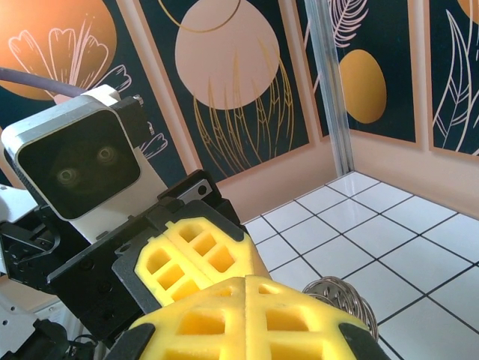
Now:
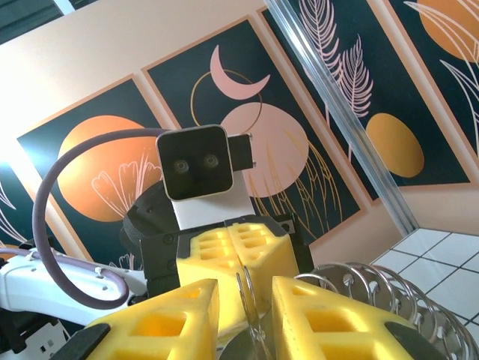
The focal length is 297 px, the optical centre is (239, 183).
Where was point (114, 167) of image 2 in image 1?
[42, 29]
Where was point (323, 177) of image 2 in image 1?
[284, 102]
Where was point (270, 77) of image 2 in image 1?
out of view
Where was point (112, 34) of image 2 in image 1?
out of view
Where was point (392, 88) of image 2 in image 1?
[384, 26]
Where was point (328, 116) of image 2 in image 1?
[307, 36]
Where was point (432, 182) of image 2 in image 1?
[382, 134]
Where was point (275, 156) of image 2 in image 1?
[242, 67]
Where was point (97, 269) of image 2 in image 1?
moved
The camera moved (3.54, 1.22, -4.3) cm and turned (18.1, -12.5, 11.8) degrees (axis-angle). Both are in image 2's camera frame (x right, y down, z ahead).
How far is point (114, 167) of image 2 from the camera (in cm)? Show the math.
Match in image 1: (42, 29)
Lens distortion: small
Without the rotation = (42, 29) rotated by (-18.1, 12.5, -11.8) degrees = (123, 172)
Parallax in x = 123 - 114 = 9 px, too small to triangulate
Depth by eye ~ 72.5 cm
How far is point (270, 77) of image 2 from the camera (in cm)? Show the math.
Match in image 1: out of view, so can't triangulate
Depth by eye ~ 80.0 cm
